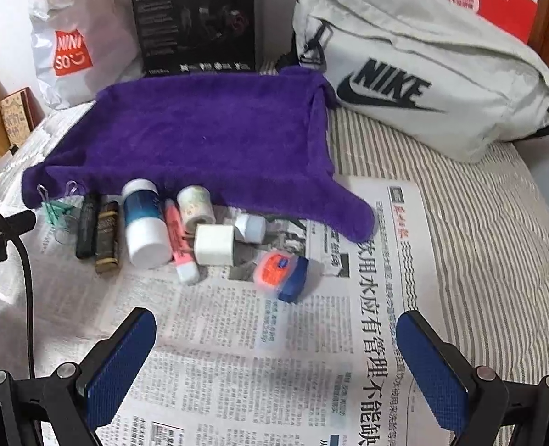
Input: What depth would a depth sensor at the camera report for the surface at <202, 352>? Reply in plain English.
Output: 172 mm or so.
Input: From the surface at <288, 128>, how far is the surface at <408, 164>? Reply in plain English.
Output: My estimate is 149 mm.
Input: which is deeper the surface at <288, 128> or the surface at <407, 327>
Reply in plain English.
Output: That's the surface at <288, 128>.
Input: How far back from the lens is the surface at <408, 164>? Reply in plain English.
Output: Estimated at 301 mm.
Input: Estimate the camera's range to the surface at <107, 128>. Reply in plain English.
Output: It's about 340 mm away.
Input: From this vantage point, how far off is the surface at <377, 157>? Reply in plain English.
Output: 306 mm, roughly.
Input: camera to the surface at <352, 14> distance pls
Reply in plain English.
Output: Depth: 279 mm.
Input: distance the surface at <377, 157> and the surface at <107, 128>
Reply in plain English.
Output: Somewhere around 368 mm.
